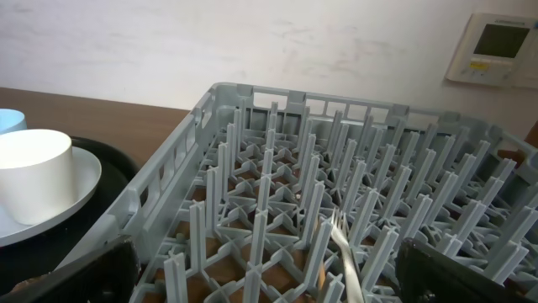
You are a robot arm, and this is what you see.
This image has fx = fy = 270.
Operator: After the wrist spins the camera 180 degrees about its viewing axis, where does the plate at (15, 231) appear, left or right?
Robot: right
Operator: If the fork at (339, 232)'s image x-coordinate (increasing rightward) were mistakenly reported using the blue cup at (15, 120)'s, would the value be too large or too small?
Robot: too small
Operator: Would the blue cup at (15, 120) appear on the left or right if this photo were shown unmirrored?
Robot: left
